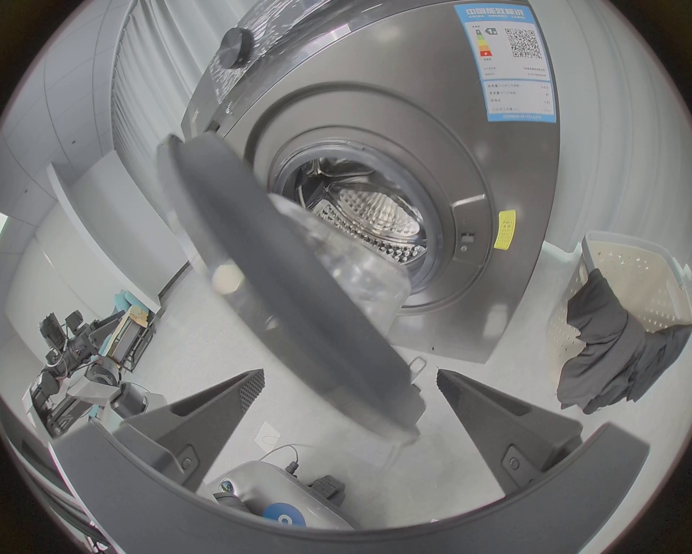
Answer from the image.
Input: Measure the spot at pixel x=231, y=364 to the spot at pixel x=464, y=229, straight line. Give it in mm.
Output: 1150 millimeters
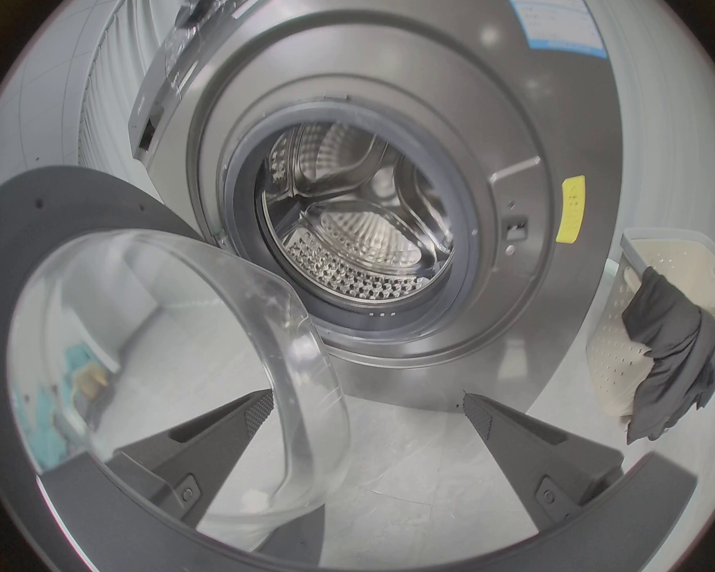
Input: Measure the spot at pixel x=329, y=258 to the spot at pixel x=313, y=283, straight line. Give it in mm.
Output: 176 millimeters
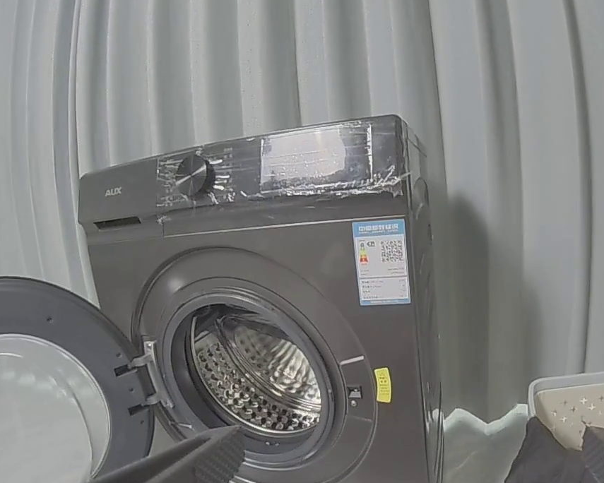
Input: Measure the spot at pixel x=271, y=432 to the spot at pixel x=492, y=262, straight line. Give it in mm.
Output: 667 millimeters
